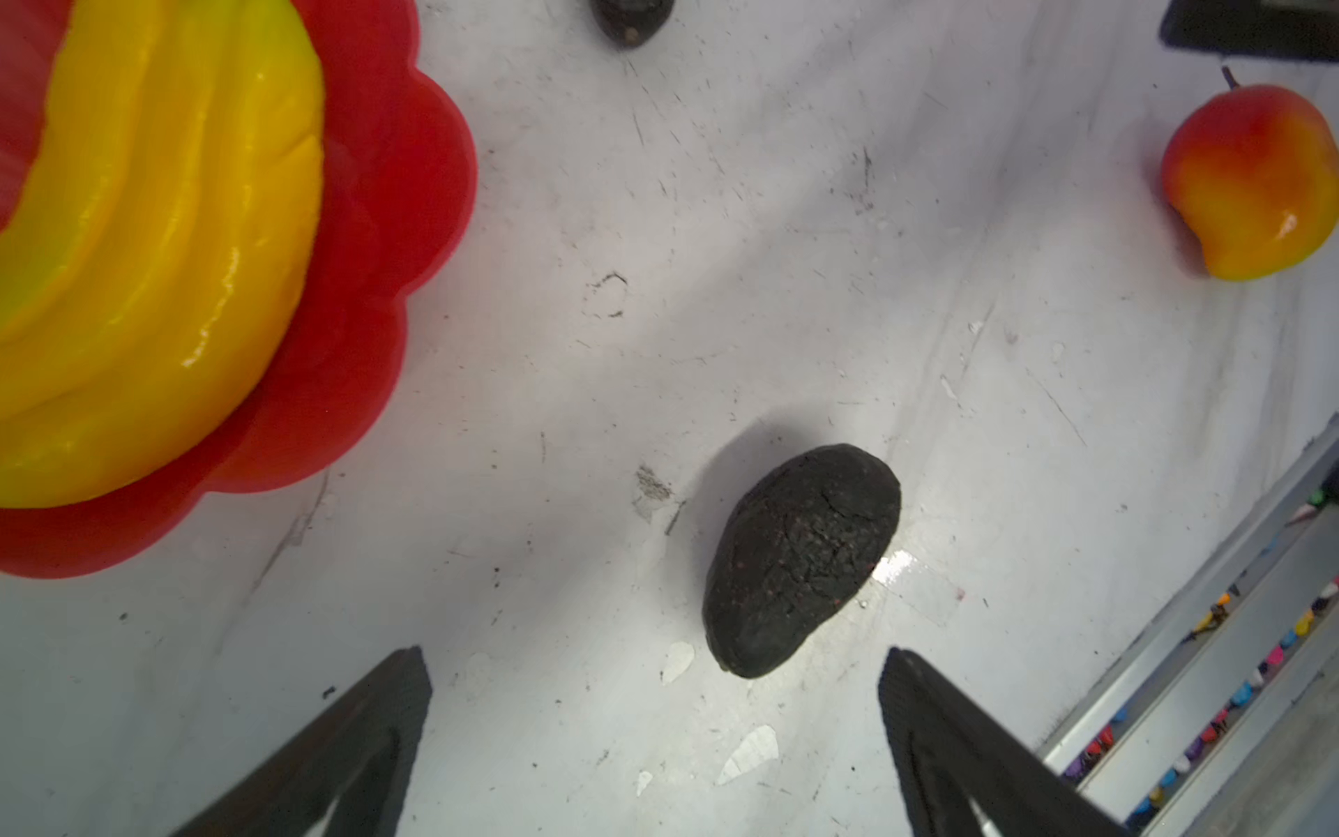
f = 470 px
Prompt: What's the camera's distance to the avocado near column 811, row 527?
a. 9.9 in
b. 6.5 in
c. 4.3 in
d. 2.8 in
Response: b

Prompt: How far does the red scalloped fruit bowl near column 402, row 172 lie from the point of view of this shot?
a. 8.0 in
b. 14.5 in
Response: a

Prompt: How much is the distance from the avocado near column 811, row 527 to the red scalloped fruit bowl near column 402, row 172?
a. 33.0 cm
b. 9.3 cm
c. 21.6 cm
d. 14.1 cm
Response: c

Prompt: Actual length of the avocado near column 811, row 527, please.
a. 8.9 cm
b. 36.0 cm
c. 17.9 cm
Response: a

